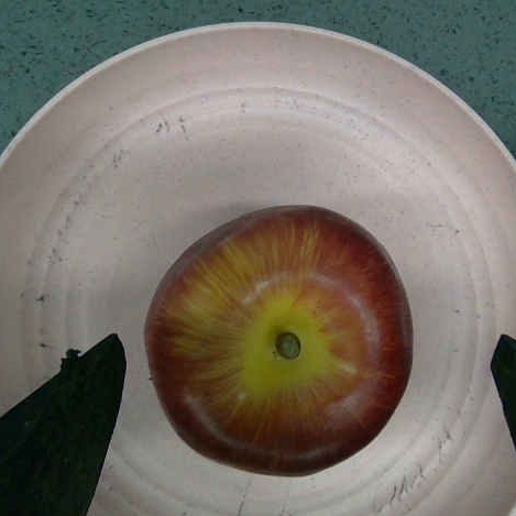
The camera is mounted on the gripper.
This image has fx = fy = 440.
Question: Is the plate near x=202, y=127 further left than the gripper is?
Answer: Yes.

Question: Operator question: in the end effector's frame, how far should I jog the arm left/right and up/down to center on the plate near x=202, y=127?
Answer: 3.5 cm to the left / 2.7 cm up.

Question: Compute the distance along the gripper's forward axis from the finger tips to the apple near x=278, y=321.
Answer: 0.8 cm.

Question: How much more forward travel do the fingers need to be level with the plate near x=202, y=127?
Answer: 11.0 cm.

